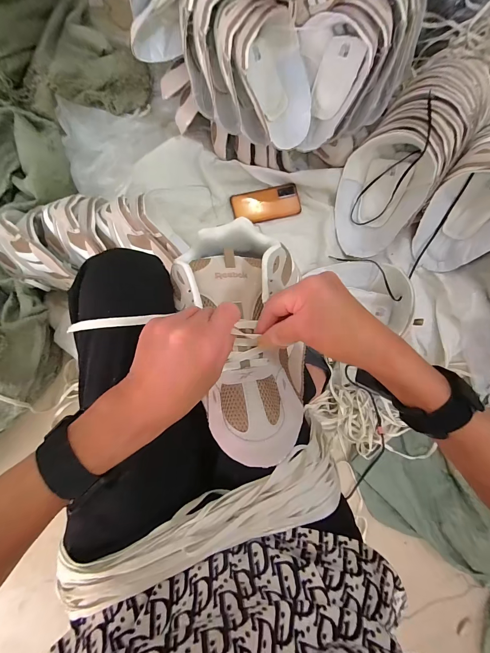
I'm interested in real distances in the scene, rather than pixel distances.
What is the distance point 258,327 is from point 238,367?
59mm

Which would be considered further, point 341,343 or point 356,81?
point 356,81

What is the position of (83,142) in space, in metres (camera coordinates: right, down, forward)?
(-0.359, -0.411, 0.647)

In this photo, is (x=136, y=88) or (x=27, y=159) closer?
(x=27, y=159)

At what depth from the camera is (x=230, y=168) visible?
0.684 meters

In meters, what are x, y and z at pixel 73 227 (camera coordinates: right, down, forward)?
(-0.300, -0.173, 0.508)

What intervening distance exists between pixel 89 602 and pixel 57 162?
72.0 cm

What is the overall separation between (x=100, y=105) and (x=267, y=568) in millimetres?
921

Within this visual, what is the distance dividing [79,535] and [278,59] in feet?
2.656

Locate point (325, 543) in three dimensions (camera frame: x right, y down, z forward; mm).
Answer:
(84, 226, 303)

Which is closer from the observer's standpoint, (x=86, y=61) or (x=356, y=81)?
(x=356, y=81)

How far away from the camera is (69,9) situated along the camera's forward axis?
2.119 feet

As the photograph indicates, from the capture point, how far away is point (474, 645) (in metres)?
0.663

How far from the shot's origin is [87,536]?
0.281 meters

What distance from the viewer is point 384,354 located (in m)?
0.211

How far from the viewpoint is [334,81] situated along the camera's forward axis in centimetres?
57.8

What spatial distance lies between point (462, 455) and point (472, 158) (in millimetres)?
614

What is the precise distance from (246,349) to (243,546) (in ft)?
0.673

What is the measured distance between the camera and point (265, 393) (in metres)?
0.301

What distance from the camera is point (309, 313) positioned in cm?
22.1

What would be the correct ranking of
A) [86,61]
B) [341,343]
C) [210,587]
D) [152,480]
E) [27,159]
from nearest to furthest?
[341,343] → [210,587] → [152,480] → [27,159] → [86,61]

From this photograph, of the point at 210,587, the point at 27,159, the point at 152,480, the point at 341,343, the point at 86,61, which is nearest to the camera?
the point at 341,343

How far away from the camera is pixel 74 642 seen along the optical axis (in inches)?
10.38
